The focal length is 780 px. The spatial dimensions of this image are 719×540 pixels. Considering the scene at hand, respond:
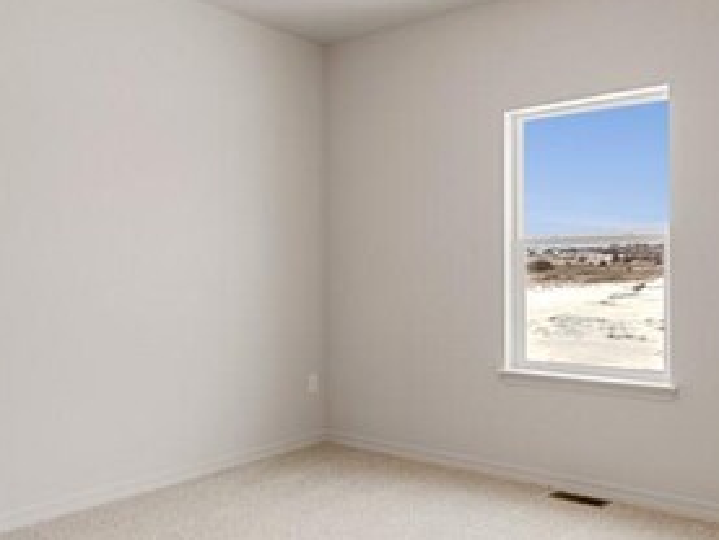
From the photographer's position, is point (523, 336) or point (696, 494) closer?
point (696, 494)

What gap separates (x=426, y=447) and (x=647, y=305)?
4.71 ft

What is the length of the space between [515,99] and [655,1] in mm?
781

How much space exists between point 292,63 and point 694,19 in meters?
2.22

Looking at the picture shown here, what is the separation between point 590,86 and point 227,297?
6.99 ft

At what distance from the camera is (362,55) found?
15.3ft

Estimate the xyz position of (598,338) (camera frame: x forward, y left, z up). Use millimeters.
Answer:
(3875, -1175, -343)

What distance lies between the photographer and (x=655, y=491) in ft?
11.6

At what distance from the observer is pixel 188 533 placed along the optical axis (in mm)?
3150

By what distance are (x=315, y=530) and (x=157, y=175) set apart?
1866 millimetres

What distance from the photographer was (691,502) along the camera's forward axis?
341 cm

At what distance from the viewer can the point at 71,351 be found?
11.4ft

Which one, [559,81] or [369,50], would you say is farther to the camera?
[369,50]

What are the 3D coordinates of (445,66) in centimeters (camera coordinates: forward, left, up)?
(429, -46, 110)

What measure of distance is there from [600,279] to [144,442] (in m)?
2.39

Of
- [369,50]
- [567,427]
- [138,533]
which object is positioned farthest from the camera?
[369,50]

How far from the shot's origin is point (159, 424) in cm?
385

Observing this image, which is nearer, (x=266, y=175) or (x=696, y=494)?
(x=696, y=494)

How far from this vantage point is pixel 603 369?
3823 millimetres

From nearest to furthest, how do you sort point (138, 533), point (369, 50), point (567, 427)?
point (138, 533) → point (567, 427) → point (369, 50)

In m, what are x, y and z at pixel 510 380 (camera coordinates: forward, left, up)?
(4.02, -0.77, -0.57)

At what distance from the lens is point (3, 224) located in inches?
127

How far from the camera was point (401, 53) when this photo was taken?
448cm
